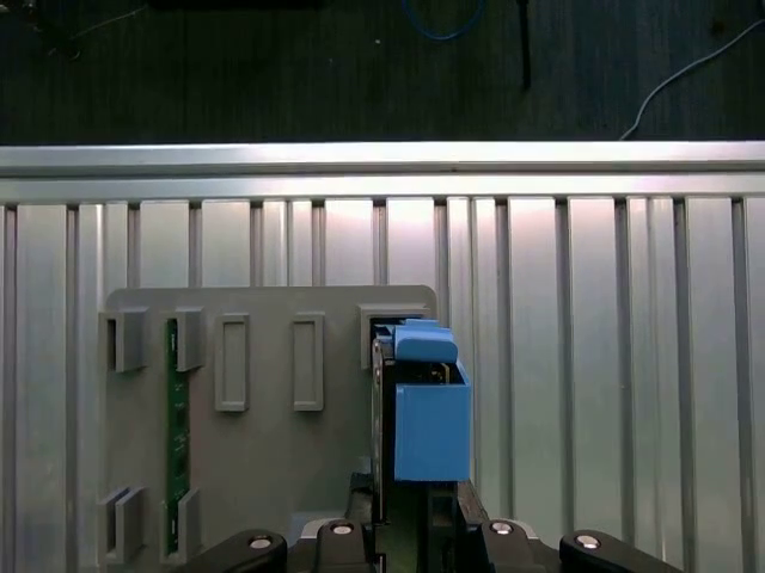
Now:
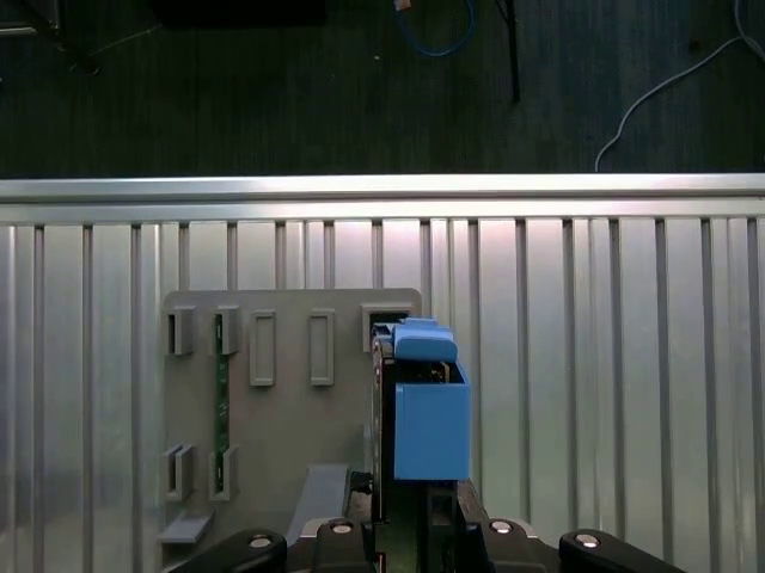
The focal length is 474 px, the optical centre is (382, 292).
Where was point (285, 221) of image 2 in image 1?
[262, 200]
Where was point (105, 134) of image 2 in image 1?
[87, 123]
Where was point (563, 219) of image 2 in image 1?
[615, 197]
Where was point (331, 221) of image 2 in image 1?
[321, 200]
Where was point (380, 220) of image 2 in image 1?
[384, 199]
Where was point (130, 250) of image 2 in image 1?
[66, 237]
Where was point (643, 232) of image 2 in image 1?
[716, 214]
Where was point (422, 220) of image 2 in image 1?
[437, 199]
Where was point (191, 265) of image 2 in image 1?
[143, 256]
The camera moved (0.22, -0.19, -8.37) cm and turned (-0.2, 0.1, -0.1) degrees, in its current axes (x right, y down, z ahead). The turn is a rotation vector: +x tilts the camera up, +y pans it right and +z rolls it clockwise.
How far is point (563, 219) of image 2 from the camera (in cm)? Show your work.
Match in image 1: (615, 197)
Lens distortion: small
Corrected for the turn = (615, 197) rotated by (0.2, -0.1, 0.1) degrees = (614, 196)
Disparity in x = 614 - 563 = 51 px
Pixels from centre = 614 - 382 = 232 px
Depth = (focal length × move right - pixels from centre × move ahead) / disparity = (474 × 0.22 - 232 × (-8.37)) / 51 = (104.28 - (-1941.84)) / 51 = 2046.12 / 51 = 40.1 cm
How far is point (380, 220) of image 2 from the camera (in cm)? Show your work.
Match in image 1: (384, 199)
Lens distortion: small
Corrected for the turn = (384, 199) rotated by (0.2, -0.1, 0.1) degrees = (383, 197)
Disparity in y = 197 - 220 = -23 px
Pixels from centre = 197 - 292 = -95 px
Depth = (focal length × move down - pixels from centre × move ahead) / disparity = (474 × (-0.19) - (-95) × (-8.37)) / (-23) = (-90.06 - 795.15) / (-23) = -885.21 / (-23) = 38.5 cm
